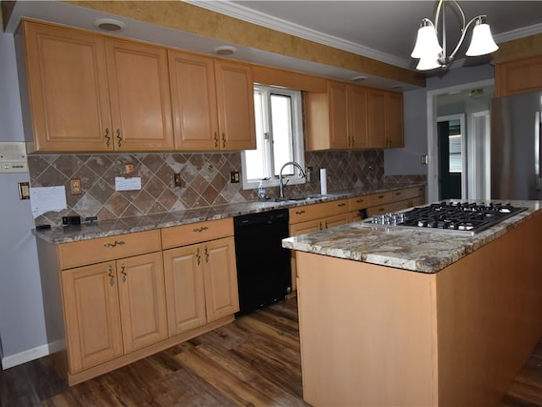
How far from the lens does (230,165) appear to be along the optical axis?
3526 mm

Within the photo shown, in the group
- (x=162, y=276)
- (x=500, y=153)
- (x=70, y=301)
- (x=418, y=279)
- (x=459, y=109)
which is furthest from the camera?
(x=459, y=109)

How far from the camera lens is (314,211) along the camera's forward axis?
137 inches

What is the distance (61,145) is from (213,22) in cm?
133

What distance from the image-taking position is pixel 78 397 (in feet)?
6.60

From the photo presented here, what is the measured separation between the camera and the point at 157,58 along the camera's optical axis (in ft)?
8.75

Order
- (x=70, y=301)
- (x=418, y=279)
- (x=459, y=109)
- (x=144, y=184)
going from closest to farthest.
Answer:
(x=418, y=279)
(x=70, y=301)
(x=144, y=184)
(x=459, y=109)

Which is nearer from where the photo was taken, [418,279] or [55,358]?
[418,279]

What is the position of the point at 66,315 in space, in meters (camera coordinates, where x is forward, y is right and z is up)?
(2.06, -1.15, -0.63)

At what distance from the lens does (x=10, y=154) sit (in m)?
2.34

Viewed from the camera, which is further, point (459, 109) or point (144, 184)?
point (459, 109)

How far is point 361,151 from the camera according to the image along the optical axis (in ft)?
16.8

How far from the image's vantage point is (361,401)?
60.5 inches

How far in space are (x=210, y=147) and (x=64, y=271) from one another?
4.71 ft

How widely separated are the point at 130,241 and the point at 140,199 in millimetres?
697

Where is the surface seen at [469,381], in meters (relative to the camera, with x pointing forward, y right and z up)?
(1.50, 0.79, -0.71)

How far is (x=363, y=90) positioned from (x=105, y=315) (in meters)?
3.78

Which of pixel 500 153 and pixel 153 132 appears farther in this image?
pixel 500 153

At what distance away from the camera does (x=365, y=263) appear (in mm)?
1432

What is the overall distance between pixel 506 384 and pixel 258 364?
1313 mm

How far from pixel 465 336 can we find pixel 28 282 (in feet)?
8.44

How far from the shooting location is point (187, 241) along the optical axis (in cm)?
256

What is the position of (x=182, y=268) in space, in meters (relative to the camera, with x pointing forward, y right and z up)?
(2.54, -0.61, -0.45)
